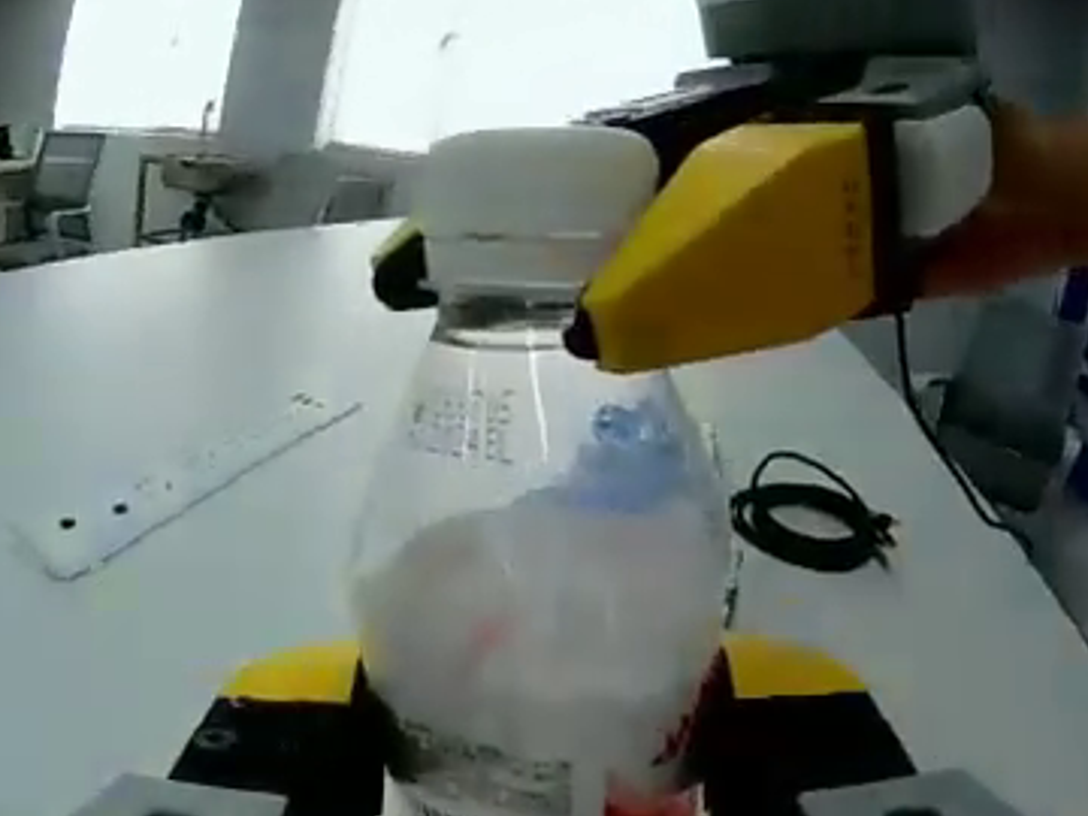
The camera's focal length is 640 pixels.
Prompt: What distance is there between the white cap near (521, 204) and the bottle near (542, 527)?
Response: About 39 mm.

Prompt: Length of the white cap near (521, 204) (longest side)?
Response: About 29 mm.

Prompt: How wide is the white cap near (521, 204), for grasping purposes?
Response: About 20 mm.

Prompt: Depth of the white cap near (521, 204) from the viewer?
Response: About 76 mm.

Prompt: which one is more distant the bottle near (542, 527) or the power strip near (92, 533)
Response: The power strip.

